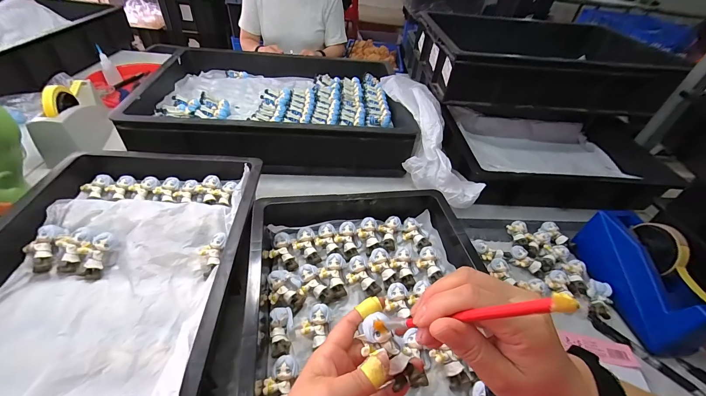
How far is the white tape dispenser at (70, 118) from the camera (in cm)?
64.8
